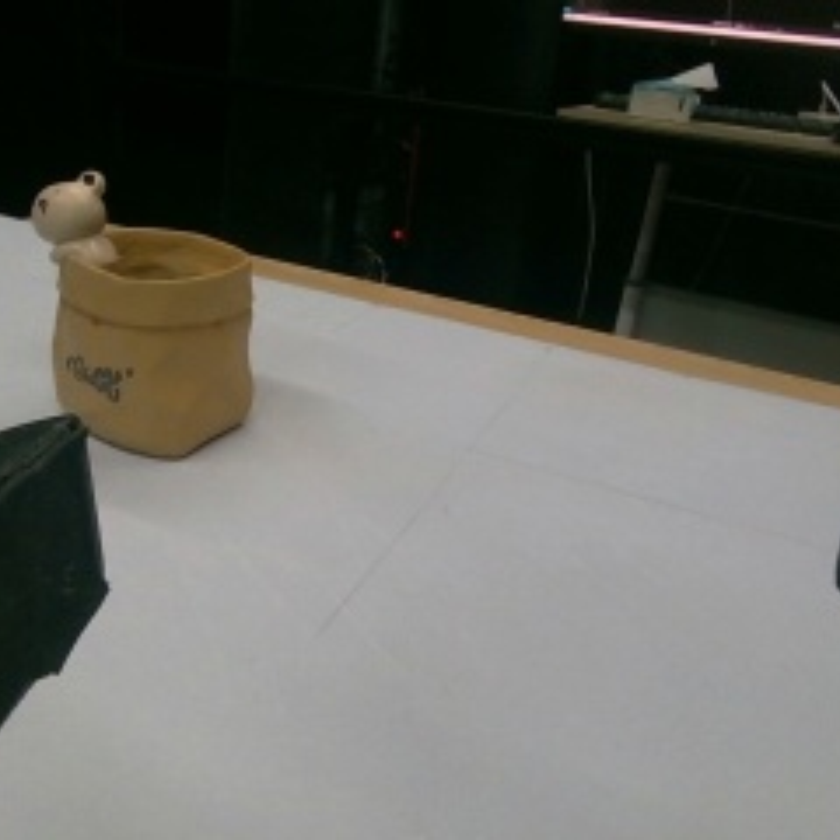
Prompt: Would a ruler show the pot as wider than 3 centimetres? Yes or no?
Response: Yes

Prompt: Give me the depth of the pot. Report lengths in cm.
Response: 29.1 centimetres

